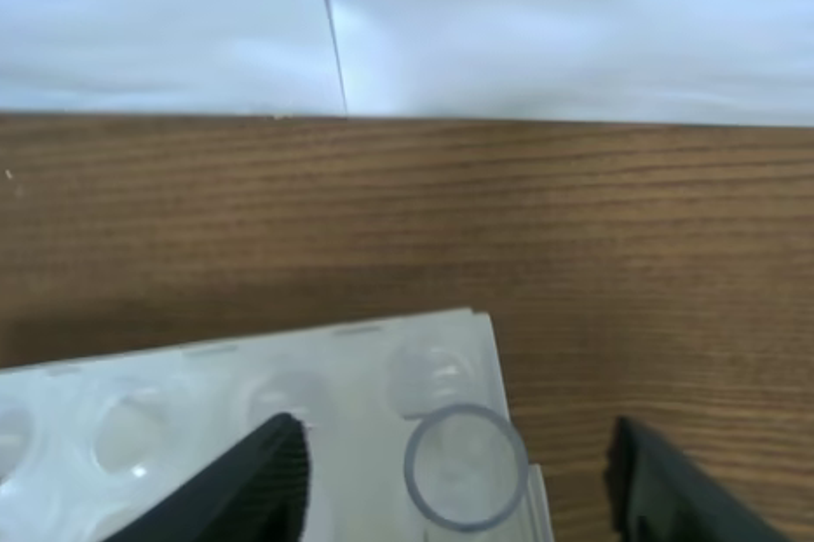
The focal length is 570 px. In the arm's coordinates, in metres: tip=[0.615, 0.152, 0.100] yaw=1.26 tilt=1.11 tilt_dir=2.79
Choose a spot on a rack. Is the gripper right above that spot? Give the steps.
Rack: at (162, 462)
Where the gripper would land: (459, 467)
Error right in the image ≈ -0.058 m
Error up in the image ≈ -0.003 m
Image right, in the arm's axes = (cos(yaw), sin(yaw)) = (cos(1.26), sin(1.26)) = (0.306, 0.952)
Image up, in the arm's axes = (-sin(yaw), cos(yaw)) = (-0.952, 0.306)
Move = error right * image right + error up * image up = -0.058 * (0.306, 0.952) + (-0.003) * (-0.952, 0.306) = (-0.015, -0.056) m
New position = tip + move = (0.615, 0.152) + (-0.015, -0.056) = (0.600, 0.096) m
Length of the move = sqrt((-0.015)^2 + (-0.056)^2) = 0.058 m
Lined up (within 0.02 m)? 0.058 >= 0.02, so no
